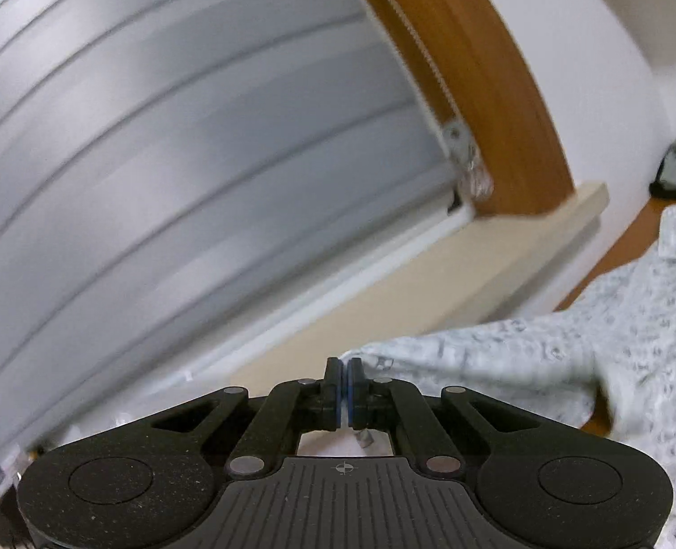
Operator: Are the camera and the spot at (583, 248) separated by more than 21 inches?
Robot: no
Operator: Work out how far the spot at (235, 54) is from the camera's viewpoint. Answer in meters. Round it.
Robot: 0.27 meters
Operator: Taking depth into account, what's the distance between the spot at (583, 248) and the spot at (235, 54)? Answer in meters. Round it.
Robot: 0.44 meters
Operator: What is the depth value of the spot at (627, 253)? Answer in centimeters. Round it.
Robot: 32 centimeters
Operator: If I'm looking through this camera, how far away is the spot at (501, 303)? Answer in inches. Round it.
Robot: 10 inches
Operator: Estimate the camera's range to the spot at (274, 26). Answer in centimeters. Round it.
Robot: 27 centimeters
